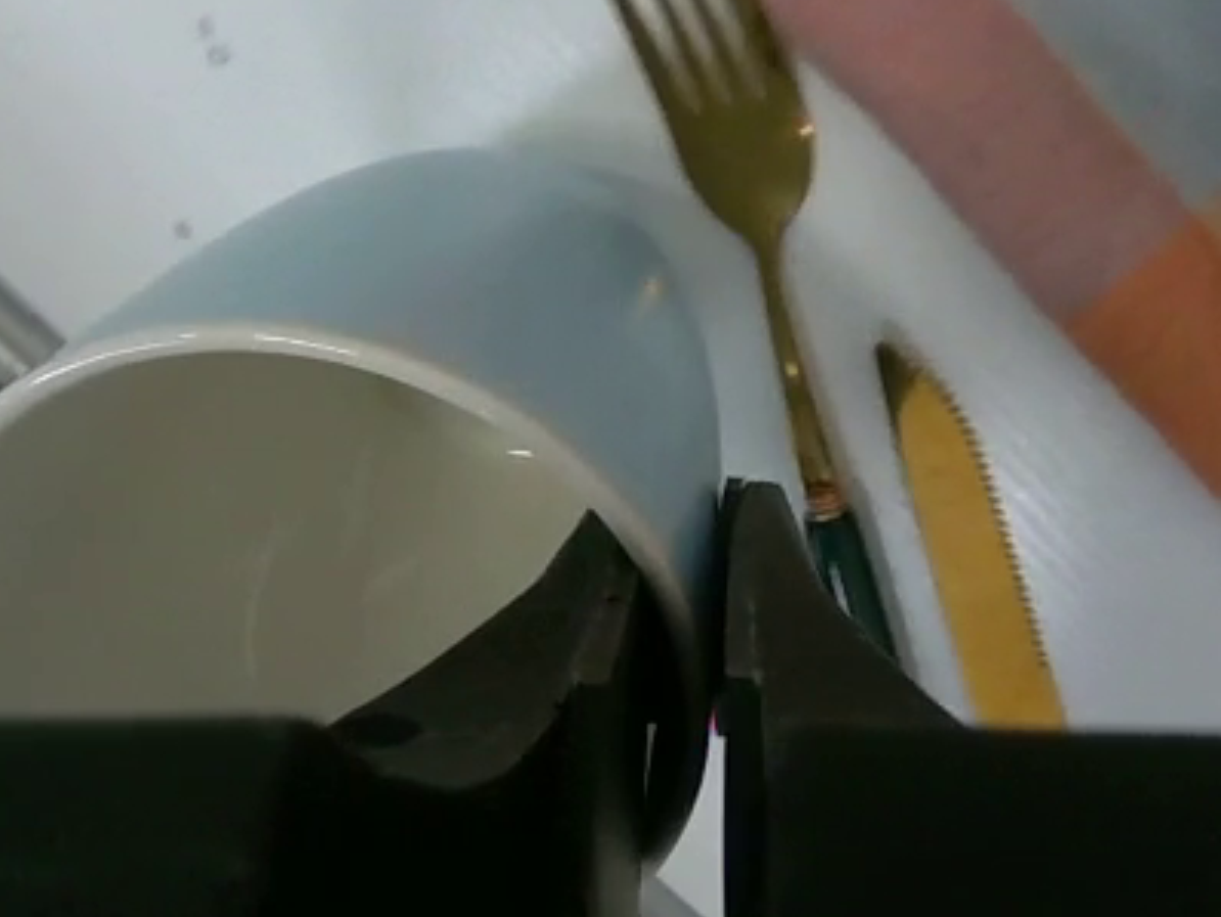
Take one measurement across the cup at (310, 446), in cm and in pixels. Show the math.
Real size ≈ 7.1 cm
Endpoints: (4, 391), (713, 519)
Size in the image = √((713 − 4)² + (519 − 391)²) = 720 px
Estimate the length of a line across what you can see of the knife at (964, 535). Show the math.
Real size ≈ 1.5 cm
Endpoints: (926, 548), (1005, 523)
Size in the image = √((1005 − 926)² + (548 − 523)²) = 83 px
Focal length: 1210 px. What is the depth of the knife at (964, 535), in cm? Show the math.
Depth = focal length × real size ÷ size in the image = 1210 × 1.5 ÷ 83 = 21.9 cm
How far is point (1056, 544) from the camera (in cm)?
21.6
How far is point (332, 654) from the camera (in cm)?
17.4
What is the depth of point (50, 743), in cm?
3.4
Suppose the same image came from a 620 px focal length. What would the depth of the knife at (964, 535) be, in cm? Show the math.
Depth = focal length × real size ÷ size in the image = 620 × 1.5 ÷ 83 = 11.2 cm
